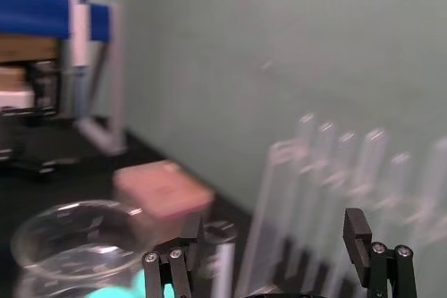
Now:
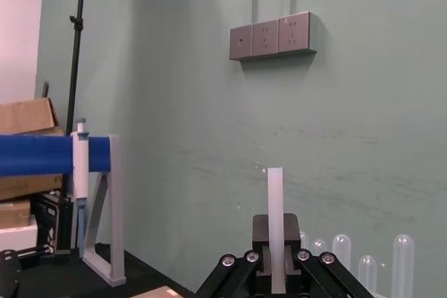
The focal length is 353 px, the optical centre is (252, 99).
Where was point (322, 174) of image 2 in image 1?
[329, 74]
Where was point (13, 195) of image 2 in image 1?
[4, 60]
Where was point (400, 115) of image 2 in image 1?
[428, 23]
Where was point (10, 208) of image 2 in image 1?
[1, 71]
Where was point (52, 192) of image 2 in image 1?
[44, 62]
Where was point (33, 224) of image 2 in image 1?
[27, 90]
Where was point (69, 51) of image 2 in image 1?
out of view
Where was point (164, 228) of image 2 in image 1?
[159, 109]
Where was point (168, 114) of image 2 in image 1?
out of view
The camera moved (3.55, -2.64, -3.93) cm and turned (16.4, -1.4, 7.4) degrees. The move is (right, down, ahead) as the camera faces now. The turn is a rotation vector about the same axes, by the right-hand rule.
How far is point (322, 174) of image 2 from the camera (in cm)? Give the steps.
Match in image 1: (329, 74)
Lens distortion: small
Corrected for the turn = (329, 74) rotated by (-16.4, 1.4, -7.4) degrees = (342, 165)
Parallax in x = 342 - 322 = 20 px
Pixels from centre = 342 - 252 = 90 px
Depth = (focal length * move right - pixels from centre * move ahead) / parallax = (353 * 3.55 - 90 * (-3.93)) / 20 = (1253.15 - (-353.7)) / 20 = 1606.85 / 20 = 80.3 cm
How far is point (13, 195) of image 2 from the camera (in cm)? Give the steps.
Match in image 1: (4, 60)
Lens distortion: small
Corrected for the turn = (4, 60) rotated by (-16.4, 1.4, -7.4) degrees = (15, 194)
Parallax in x = 15 - 13 = 2 px, too small to triangulate
Depth ~ 165.5 cm
